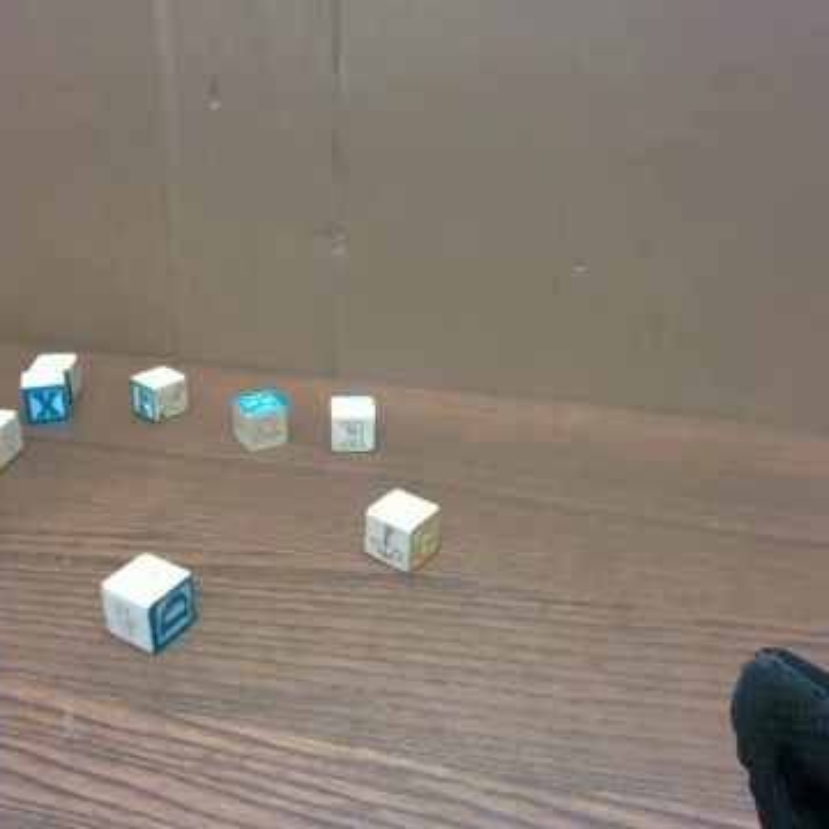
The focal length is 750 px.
> Compared with panning right, does panning the camera left carry more or less chance of the block at x=148, y=599 blocking the middle of the view?
More.
> If the block at x=148, y=599 is the target, which direction of camera turn would worsen the aim, right or left?
Right.
